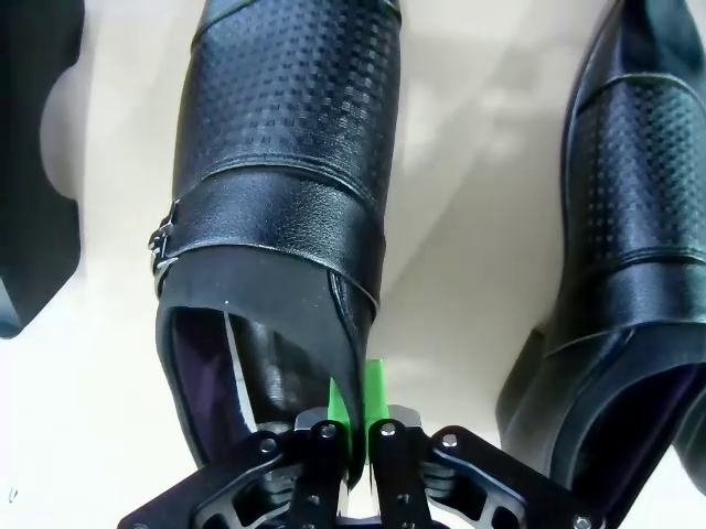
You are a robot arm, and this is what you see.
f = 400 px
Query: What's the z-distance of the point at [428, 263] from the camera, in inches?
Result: 7.6 in
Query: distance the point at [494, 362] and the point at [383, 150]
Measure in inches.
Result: 5.6 in
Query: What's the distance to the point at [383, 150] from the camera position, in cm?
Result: 12.0 cm
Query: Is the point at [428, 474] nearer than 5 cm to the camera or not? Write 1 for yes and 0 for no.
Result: 0
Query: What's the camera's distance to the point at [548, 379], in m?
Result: 0.149 m
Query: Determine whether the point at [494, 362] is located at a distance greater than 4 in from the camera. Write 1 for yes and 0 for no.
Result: 1
